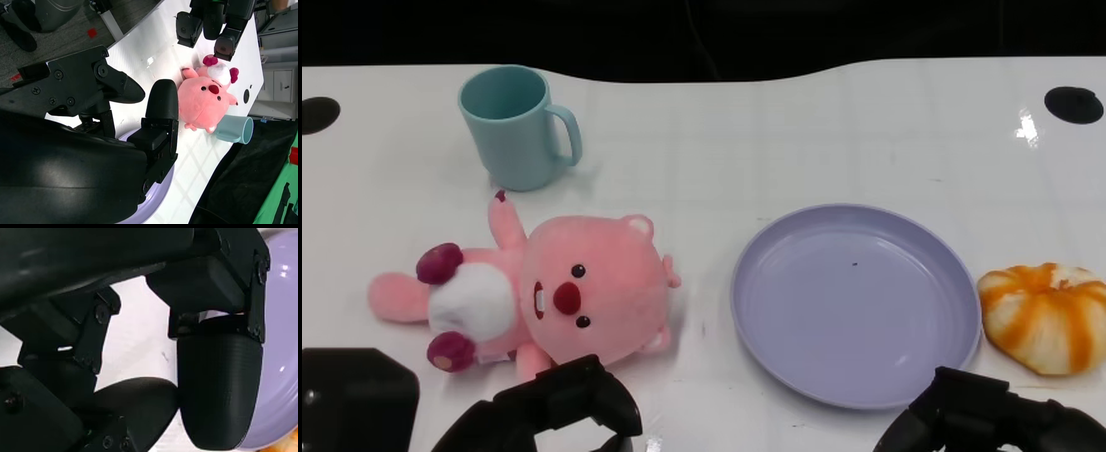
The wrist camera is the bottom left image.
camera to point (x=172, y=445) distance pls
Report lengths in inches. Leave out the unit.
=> 14.6
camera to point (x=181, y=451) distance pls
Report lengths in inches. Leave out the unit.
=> 15.0
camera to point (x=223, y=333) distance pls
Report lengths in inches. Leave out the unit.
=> 5.2
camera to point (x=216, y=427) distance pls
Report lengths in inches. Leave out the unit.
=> 5.2
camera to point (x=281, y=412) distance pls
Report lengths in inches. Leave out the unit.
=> 16.5
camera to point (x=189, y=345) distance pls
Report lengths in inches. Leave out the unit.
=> 5.4
